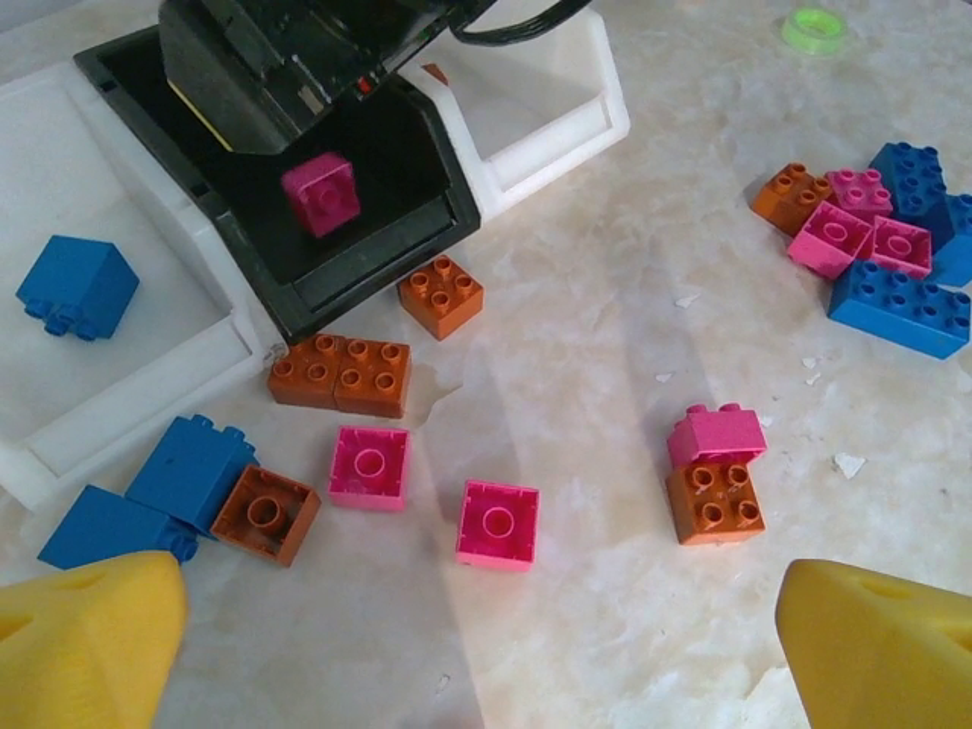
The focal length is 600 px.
> Suppose a bug flipped the camera feed horizontally. Would the blue lego located at column 79, row 287 then show up to the right or left of the pink single-stud square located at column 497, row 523?
right
> With a gradient filter shading the upper part of the frame, which of the blue lego located at column 79, row 287 or the pink single-stud square receives heavier shading?
the blue lego
> If your eyes travel up the frame, which of the pink single-stud square or the pink lego located at column 319, row 189 is the final one they meet?
the pink lego
> Is the pink single-stud square the wrong answer to 'which is more to the right in this image, the pink single-stud square or the blue lego located at column 79, row 287?'
no
> Sorting the image centre and the pink lego located at column 319, row 189 by x descending, which comes first, the centre or the object?
the centre
